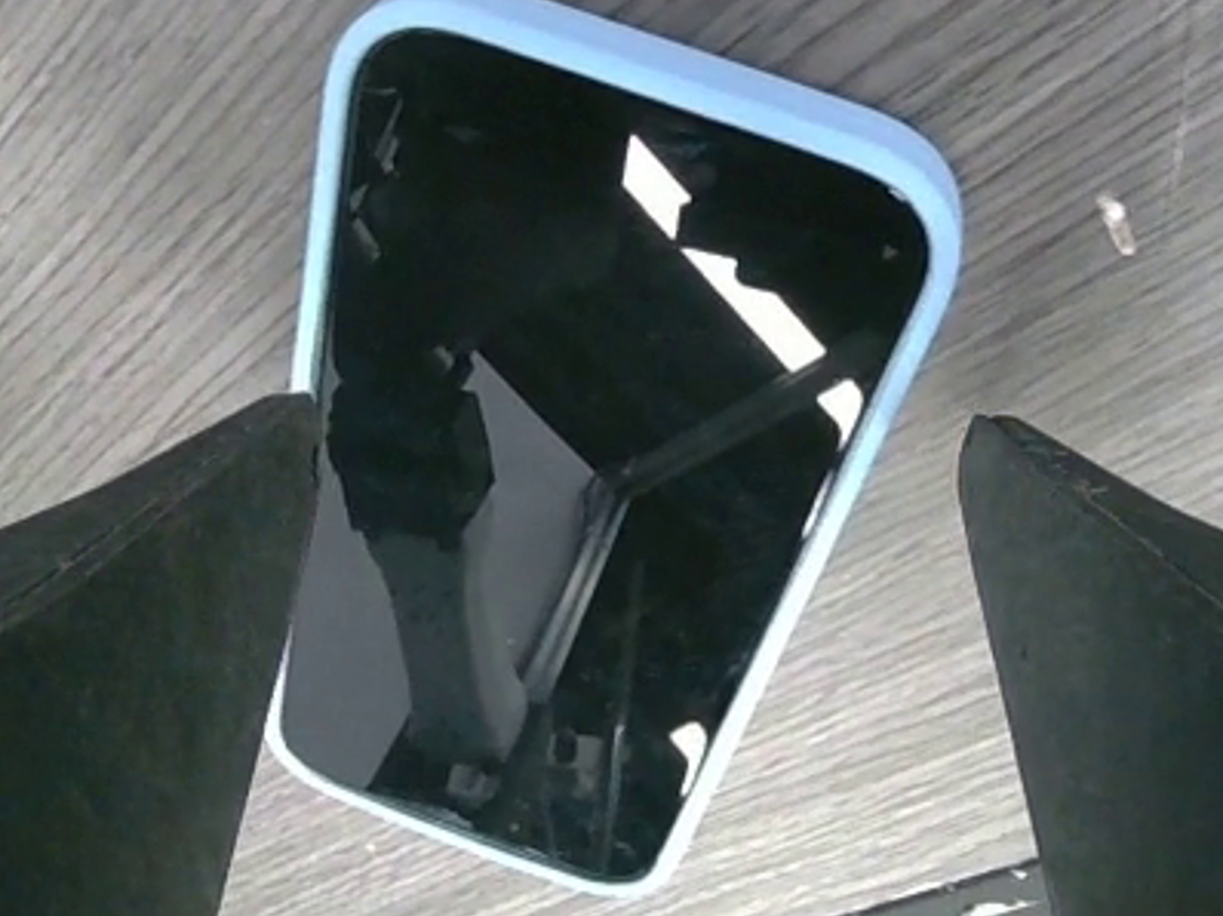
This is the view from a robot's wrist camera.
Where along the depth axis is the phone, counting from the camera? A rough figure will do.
6in
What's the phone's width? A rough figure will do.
3in
